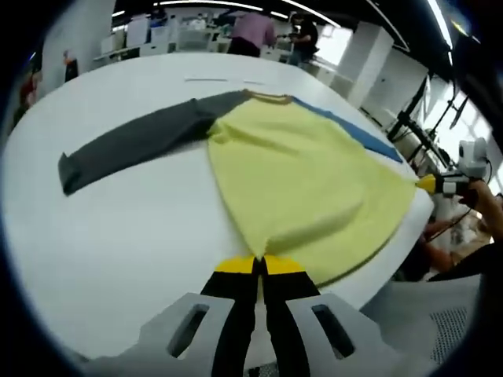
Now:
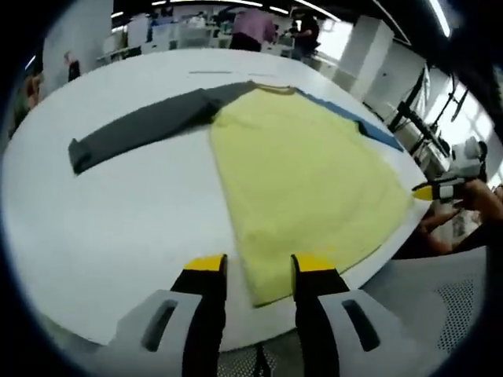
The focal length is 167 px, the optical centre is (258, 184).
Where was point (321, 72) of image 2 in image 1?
[319, 78]
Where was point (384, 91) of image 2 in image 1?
[382, 96]
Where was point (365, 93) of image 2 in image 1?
[363, 99]
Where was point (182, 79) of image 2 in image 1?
[177, 87]
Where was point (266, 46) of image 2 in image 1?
[266, 51]
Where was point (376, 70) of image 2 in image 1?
[374, 76]
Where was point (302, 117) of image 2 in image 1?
[299, 129]
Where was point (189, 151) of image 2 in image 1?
[179, 170]
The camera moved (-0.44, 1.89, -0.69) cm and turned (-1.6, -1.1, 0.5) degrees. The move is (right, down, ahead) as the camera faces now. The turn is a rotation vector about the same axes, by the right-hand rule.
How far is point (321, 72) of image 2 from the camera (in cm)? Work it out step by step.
Match in image 1: (319, 78)
Lens distortion: too large to triangulate
Estimated depth: about 233.1 cm
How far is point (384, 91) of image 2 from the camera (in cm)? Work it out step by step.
Match in image 1: (382, 96)
Lens distortion: too large to triangulate
Estimated depth: about 304.6 cm
